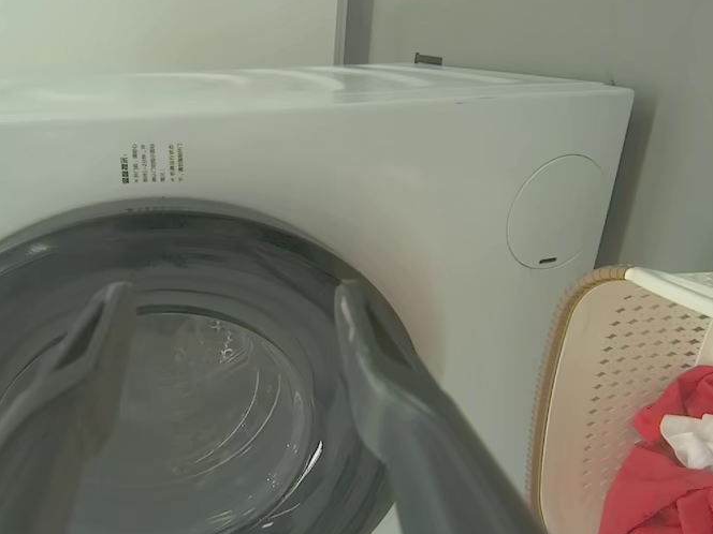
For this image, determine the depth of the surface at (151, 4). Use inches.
Roughly 35.3 in from the viewpoint.
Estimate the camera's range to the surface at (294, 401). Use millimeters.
It's 509 mm away.
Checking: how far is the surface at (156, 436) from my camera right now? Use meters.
I'd say 0.512 m.
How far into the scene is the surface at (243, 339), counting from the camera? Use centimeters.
That's 47.4 cm.
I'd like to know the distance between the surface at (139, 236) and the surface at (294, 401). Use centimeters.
Around 22.9 cm, point to point.
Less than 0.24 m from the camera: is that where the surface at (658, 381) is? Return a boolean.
false
